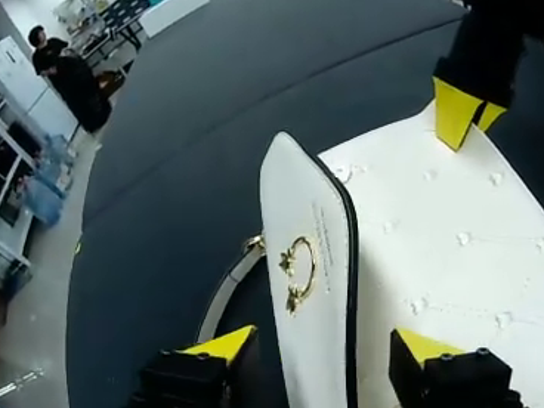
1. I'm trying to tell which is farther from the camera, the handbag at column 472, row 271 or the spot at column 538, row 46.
the spot at column 538, row 46
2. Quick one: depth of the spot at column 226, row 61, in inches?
21.2 inches
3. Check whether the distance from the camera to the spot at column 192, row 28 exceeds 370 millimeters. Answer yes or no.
yes
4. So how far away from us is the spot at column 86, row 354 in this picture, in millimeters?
273 millimeters
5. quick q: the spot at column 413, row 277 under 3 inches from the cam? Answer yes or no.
no
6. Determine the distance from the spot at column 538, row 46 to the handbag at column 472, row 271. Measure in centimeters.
36.2 centimeters
